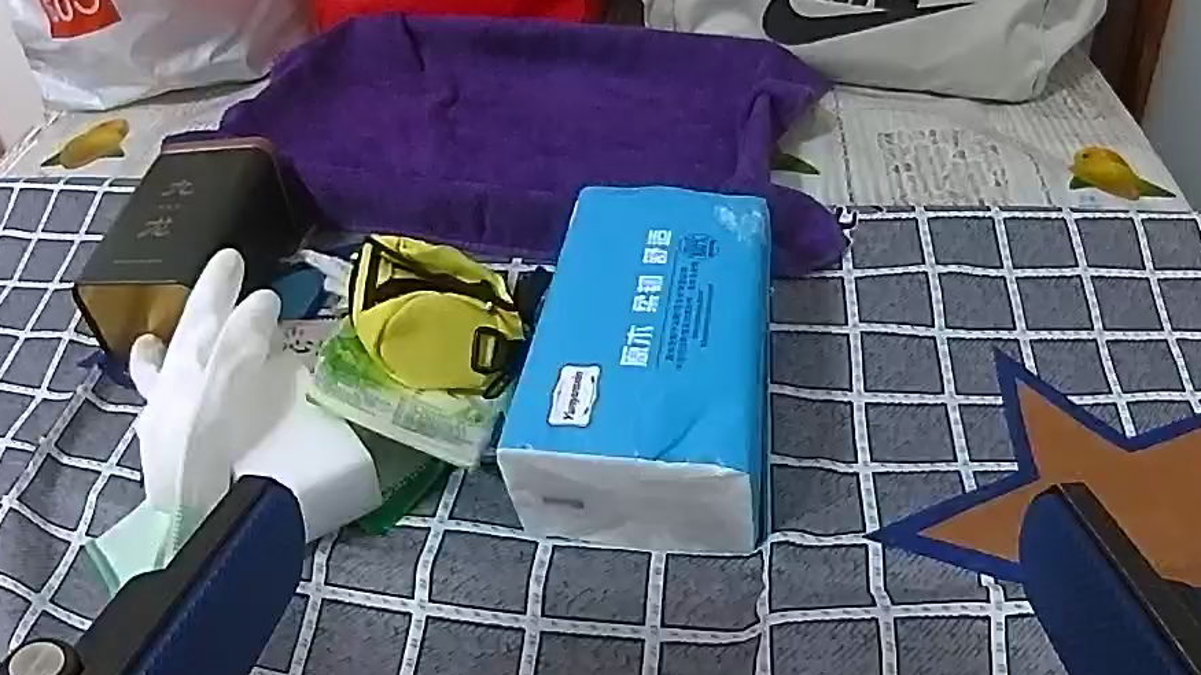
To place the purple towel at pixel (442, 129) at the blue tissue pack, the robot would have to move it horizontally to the right in the image.
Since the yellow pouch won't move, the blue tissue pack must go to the left in the image to meet it.
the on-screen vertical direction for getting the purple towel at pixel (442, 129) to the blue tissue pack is down
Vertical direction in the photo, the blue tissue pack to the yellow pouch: up.
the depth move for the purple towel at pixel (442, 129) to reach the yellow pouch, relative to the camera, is closer
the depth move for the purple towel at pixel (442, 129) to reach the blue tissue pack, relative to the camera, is closer
